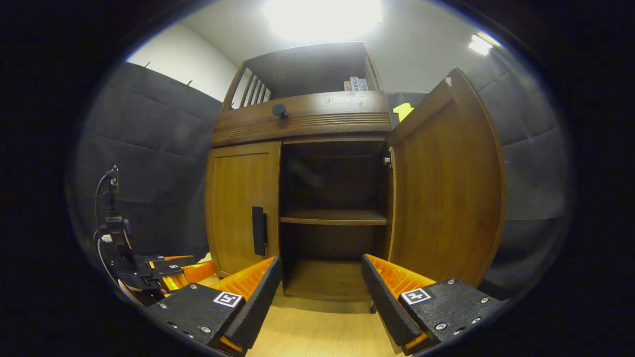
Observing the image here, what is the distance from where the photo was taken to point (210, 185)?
43.8 cm

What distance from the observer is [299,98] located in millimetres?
424

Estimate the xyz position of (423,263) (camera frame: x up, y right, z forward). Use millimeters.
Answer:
(-136, 150, 169)

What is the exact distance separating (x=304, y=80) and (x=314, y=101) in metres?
0.539

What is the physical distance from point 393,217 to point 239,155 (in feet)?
1.418

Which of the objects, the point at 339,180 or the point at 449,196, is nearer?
the point at 449,196

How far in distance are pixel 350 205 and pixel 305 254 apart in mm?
357

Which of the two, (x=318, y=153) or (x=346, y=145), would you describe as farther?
(x=318, y=153)

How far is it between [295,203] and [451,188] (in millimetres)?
679

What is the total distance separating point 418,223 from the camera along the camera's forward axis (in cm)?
20.8

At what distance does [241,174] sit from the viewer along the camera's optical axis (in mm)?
422

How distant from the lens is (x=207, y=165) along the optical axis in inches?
17.67

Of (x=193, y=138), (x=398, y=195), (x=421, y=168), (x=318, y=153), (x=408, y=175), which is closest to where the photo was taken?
(x=421, y=168)

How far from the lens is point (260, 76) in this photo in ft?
2.378

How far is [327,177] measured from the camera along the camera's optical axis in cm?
73.8

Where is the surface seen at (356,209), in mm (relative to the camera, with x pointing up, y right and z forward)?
(-131, 145, 591)

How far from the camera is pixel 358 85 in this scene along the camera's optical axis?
0.624 m

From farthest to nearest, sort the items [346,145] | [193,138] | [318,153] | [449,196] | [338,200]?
[193,138]
[338,200]
[318,153]
[346,145]
[449,196]

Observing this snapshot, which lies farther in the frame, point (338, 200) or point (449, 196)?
point (338, 200)

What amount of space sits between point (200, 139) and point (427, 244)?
1.512 meters

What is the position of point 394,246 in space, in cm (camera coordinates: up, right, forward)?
(-15.7, 15.8, 28.7)

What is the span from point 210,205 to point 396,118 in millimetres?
1258

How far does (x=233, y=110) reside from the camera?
471 mm
